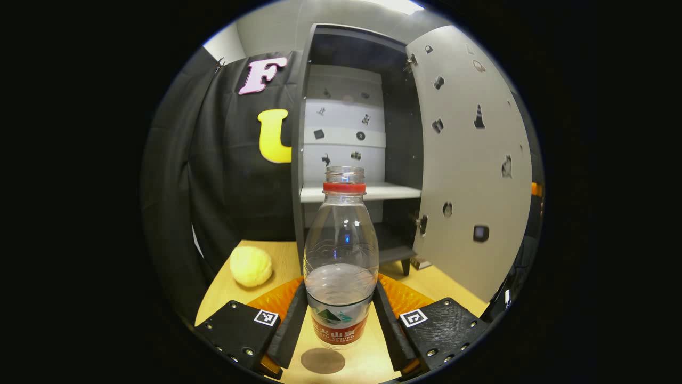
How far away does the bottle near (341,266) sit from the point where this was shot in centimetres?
10.0 cm

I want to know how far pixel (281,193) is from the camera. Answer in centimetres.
79.5 cm

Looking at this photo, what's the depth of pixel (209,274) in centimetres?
78.2 cm

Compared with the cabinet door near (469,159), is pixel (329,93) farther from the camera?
yes

